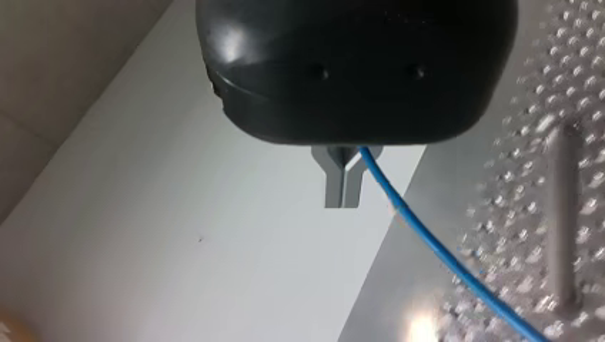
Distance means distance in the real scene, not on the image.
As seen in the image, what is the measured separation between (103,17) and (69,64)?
0.300m

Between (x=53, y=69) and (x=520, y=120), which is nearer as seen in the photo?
(x=520, y=120)

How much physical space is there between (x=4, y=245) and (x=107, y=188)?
22.97 inches

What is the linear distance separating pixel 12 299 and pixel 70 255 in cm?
29.3

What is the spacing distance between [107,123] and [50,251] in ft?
2.124

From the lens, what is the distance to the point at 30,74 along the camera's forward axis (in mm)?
1998

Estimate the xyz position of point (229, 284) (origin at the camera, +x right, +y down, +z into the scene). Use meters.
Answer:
(-0.217, 0.277, 1.201)

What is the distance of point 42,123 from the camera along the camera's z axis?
6.828 feet

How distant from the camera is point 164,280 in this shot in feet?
4.374

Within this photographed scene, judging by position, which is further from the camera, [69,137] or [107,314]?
[69,137]

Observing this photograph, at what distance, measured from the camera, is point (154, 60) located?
7.151 feet

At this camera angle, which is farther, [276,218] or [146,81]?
[146,81]

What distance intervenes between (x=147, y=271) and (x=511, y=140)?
51.22 inches

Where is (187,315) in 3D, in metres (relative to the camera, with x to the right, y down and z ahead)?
(-0.336, 0.368, 1.218)

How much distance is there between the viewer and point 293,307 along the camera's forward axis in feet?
3.515

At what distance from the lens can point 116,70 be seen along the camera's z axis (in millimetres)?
2306

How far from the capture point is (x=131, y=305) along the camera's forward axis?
1.344 m

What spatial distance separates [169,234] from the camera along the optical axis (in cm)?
143.3

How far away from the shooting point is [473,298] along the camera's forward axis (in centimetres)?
26.1

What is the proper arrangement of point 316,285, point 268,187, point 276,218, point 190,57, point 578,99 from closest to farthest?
point 578,99, point 316,285, point 276,218, point 268,187, point 190,57

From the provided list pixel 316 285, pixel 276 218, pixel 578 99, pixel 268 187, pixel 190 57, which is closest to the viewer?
pixel 578 99

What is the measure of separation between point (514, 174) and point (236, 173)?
3.953 ft

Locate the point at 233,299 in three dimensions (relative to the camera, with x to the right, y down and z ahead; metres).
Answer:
(-0.200, 0.311, 1.167)
